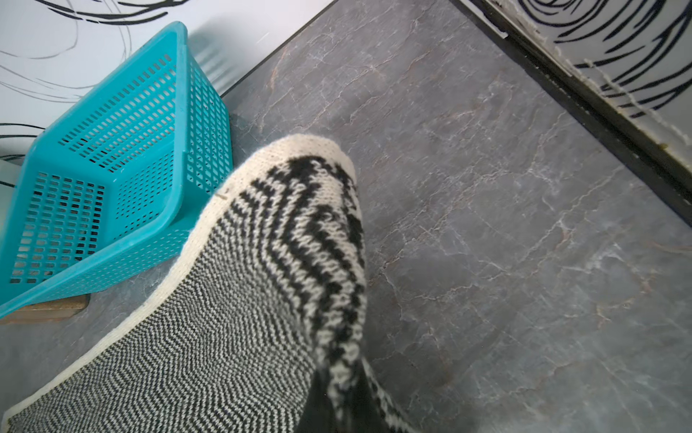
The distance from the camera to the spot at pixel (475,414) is 17.5 centimeters.
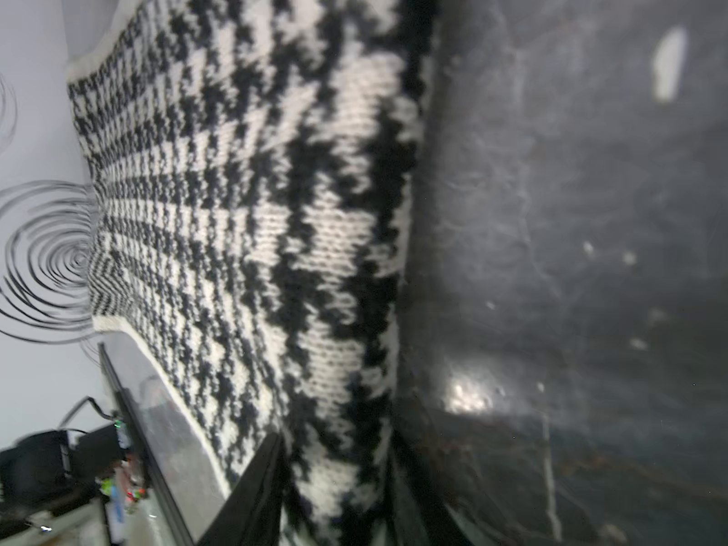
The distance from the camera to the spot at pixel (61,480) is 36.3 centimeters.
